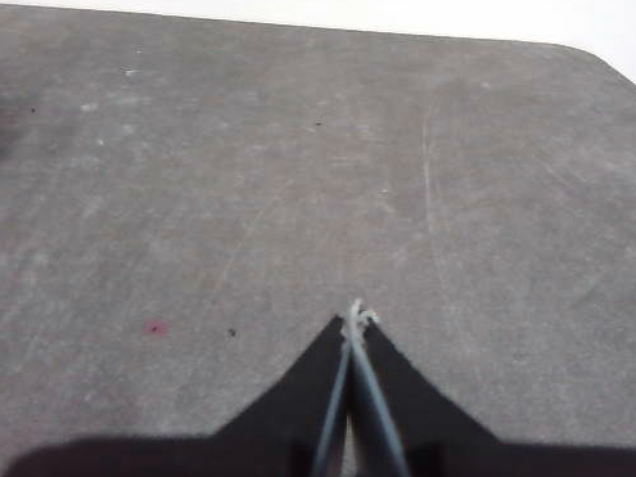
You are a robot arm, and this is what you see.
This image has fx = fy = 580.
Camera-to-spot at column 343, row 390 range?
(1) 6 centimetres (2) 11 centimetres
2
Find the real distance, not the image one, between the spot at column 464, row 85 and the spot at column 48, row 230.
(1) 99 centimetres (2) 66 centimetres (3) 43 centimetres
3
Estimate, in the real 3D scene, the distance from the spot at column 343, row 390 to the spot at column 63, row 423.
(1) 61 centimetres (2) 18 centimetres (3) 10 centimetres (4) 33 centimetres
2
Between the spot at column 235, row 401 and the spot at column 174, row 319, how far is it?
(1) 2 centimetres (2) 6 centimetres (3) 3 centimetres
2
